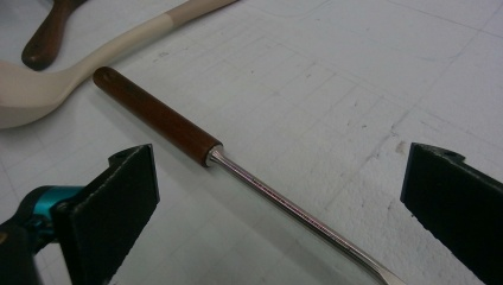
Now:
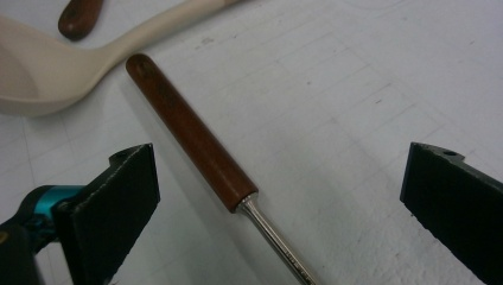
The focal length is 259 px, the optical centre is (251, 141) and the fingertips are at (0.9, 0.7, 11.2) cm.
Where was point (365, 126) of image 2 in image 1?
[302, 93]
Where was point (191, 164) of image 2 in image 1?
[163, 140]
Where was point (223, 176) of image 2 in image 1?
[190, 138]
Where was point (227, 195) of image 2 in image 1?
[196, 152]
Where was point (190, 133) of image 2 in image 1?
[158, 114]
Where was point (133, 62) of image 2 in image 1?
[99, 73]
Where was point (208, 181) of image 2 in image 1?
[178, 146]
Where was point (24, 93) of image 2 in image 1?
out of view
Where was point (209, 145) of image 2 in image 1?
[176, 119]
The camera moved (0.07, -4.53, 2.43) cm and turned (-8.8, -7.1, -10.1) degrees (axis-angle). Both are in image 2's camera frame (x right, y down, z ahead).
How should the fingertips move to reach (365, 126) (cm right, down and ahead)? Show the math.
Same point in image 1: (302, 93)
Lens distortion: small
Corrected for the turn = (302, 93) rotated by (8.8, 7.1, 10.1) degrees = (351, 62)
Disparity in y = 62 − 126 = -64 px
Pixels from centre = 62 − 141 = -79 px
Depth = (focal length × move down − pixels from centre × move ahead) / disparity = (259 × (-4.53) − (-79) × 2.43) / (-64) = (-1173.27 − (-191.97)) / (-64) = -981.3 / (-64) = 15.3 cm
Right of the camera = (x − centre x) × depth / focal length = (365 − 251) × 15.3 / 259 = 6.7 cm
Down from the camera = (y − centre y) × depth / focal length = (126 − 141) × 15.3 / 259 = -0.9 cm
From the fingertips = (right, down, depth) − fingertips = (6.7, -0.9, 15.3) − (0.9, 0.7, 11.2) = (5.8, -1.6, 4.1) cm
Between the fingers? no
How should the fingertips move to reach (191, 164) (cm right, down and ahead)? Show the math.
Same point in image 1: (163, 140)
Lens distortion: small
Corrected for the turn = (163, 140) rotated by (8.8, 7.1, 10.1) degrees = (201, 88)
Disparity in y = 88 − 164 = -76 px
Pixels from centre = 88 − 141 = -53 px
Depth = (focal length × move down − pixels from centre × move ahead) / disparity = (259 × (-4.53) − (-53) × 2.43) / (-76) = (-1173.27 − (-128.79)) / (-76) = -1044.48 / (-76) = 13.7 cm
Right of the camera = (x − centre x) × depth / focal length = (191 − 251) × 13.7 / 259 = -3.2 cm
Down from the camera = (y − centre y) × depth / focal length = (164 − 141) × 13.7 / 259 = 1.2 cm
From the fingertips = (right, down, depth) − fingertips = (-3.2, 1.2, 13.7) − (0.9, 0.7, 11.2) = (-4.1, 0.5, 2.5) cm
Between the fingers? no
